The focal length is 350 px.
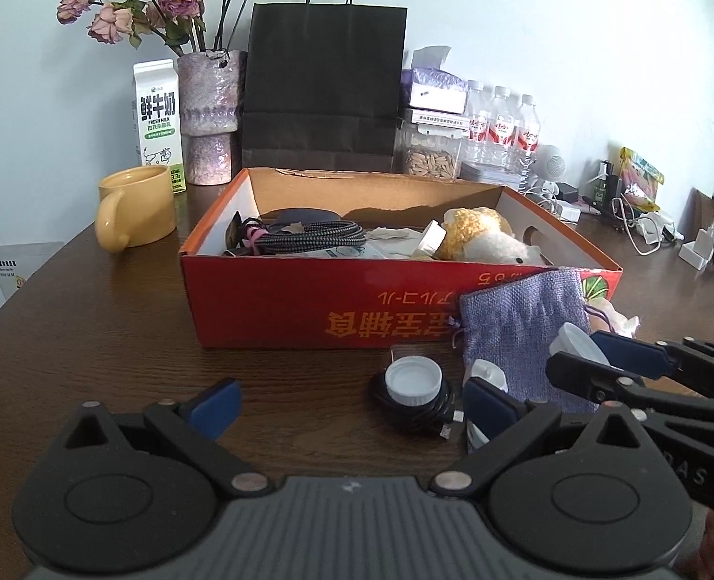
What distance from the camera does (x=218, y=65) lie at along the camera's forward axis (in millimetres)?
446

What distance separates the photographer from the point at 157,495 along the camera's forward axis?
0.048 meters

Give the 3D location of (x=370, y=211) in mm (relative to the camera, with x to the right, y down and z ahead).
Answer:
(16, -97, 419)

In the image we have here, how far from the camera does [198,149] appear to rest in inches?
20.78

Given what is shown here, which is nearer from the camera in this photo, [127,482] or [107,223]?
[127,482]

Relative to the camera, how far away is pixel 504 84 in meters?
0.592

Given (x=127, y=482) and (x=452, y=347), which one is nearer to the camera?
(x=127, y=482)

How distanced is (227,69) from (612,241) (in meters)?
0.755

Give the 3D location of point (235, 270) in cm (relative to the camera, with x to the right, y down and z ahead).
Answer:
(-6.9, -1.1, 18.8)

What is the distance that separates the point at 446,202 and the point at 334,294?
0.278m

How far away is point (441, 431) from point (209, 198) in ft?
1.591

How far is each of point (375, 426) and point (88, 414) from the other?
0.483ft

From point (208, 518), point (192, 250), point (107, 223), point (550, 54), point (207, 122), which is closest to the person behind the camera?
point (208, 518)

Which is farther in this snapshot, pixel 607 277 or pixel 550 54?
pixel 550 54

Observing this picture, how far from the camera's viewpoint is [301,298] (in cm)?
20.4

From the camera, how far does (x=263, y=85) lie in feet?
1.593

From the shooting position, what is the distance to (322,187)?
1.304 ft

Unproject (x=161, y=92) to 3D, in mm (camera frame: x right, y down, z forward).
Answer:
(-305, -313, 419)

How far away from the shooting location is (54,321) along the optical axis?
0.223 metres

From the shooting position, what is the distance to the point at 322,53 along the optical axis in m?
0.467

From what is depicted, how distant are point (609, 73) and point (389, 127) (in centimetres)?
63.3

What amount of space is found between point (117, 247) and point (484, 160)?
0.643m

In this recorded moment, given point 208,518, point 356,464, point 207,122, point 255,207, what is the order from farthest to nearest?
1. point 207,122
2. point 255,207
3. point 356,464
4. point 208,518
